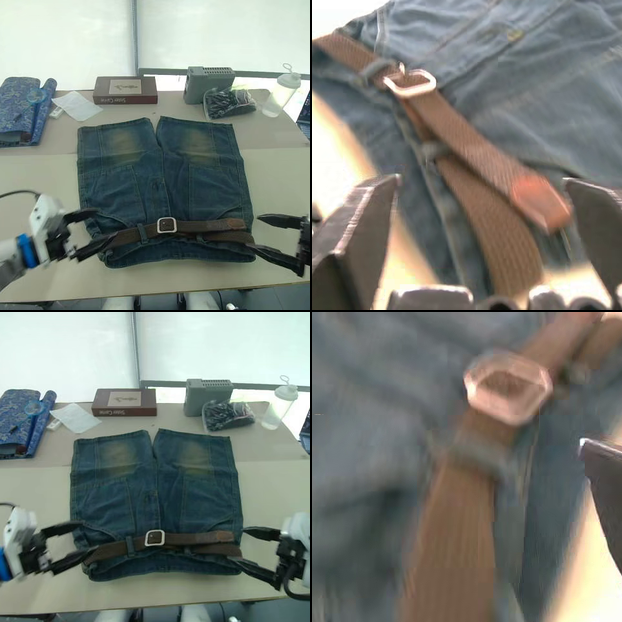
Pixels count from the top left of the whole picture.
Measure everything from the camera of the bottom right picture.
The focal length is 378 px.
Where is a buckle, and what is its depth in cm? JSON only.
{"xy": [507, 386], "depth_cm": 23.1}
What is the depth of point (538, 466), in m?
0.218
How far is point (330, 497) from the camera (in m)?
0.166
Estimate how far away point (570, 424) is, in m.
0.245
